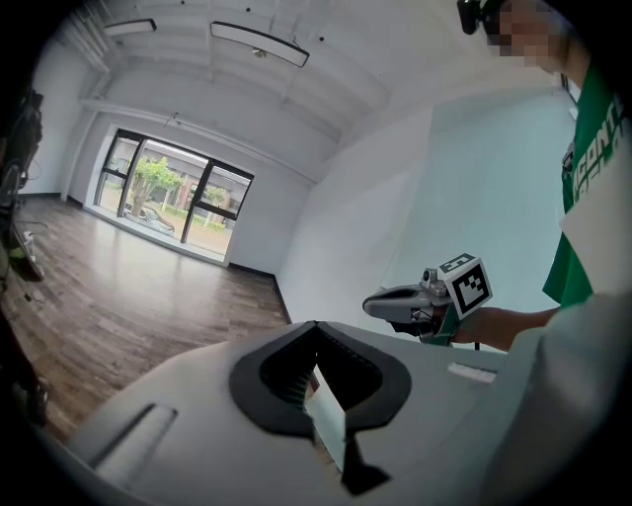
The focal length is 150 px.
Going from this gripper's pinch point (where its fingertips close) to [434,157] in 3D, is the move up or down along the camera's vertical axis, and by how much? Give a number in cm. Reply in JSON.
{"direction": "up", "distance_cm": 65.1}

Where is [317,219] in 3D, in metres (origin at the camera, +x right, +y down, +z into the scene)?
(0.013, -0.395, 1.933)

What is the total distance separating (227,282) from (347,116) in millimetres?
3434

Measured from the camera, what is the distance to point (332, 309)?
1.098m

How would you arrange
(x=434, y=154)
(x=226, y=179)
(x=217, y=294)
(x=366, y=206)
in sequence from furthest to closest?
(x=226, y=179)
(x=217, y=294)
(x=366, y=206)
(x=434, y=154)

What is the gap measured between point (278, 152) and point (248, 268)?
6.776ft

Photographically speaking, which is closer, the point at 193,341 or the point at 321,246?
the point at 193,341

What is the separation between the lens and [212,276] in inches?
74.99

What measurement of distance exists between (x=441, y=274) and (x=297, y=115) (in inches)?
125.60

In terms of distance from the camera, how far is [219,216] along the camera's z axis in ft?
7.746

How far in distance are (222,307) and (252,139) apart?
98.05 inches

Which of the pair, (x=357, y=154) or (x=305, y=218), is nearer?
(x=357, y=154)

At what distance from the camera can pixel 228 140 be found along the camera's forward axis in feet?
5.746

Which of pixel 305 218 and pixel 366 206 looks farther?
pixel 305 218

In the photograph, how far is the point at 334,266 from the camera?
127.7cm

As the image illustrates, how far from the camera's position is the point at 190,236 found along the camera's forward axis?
223.1cm

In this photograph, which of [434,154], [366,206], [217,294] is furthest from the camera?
[217,294]

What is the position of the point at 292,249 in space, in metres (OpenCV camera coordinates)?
(-0.377, -0.005, 2.345)

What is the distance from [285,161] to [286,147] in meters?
0.294

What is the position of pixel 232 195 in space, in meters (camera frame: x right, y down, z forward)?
(-1.498, -0.978, 2.370)

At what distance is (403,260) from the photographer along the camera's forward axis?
2.419 ft

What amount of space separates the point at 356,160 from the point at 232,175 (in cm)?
211.3

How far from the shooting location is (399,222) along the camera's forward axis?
0.849 m

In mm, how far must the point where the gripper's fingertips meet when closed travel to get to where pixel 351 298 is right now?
951

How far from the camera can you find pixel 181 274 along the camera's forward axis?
153.5 centimetres

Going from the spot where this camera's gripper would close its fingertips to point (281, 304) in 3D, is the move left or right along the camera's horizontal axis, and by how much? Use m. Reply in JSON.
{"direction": "left", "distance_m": 0.488}

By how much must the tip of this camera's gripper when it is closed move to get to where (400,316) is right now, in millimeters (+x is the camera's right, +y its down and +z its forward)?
(114, 44, 79)
